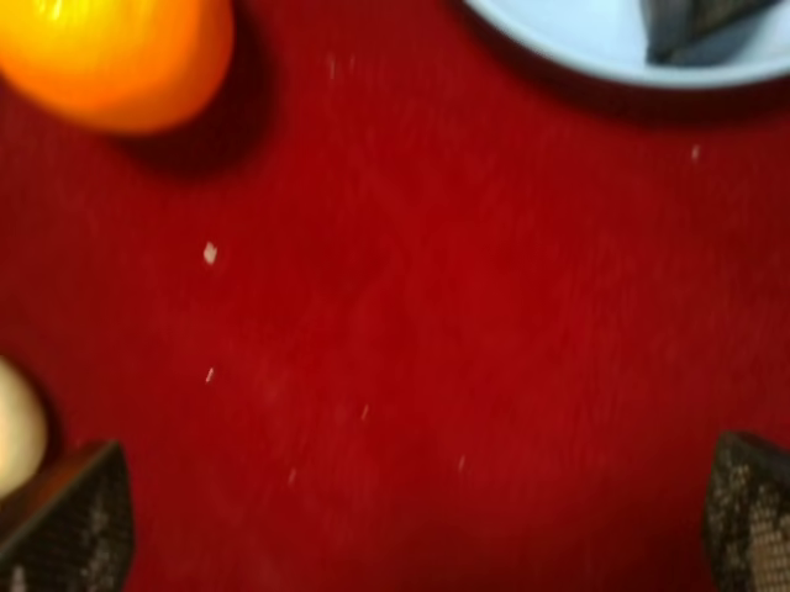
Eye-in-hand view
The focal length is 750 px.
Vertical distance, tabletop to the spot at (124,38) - 2.7 inches
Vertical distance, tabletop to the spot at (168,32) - 2.5 inches
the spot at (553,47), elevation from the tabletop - 1.1 inches
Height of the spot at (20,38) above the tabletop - 2.7 inches
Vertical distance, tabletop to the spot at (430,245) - 0.0 inches
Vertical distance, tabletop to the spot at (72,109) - 2.3 inches
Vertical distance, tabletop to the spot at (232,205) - 0.0 inches
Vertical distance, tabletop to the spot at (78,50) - 2.8 inches
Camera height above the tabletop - 11.3 inches
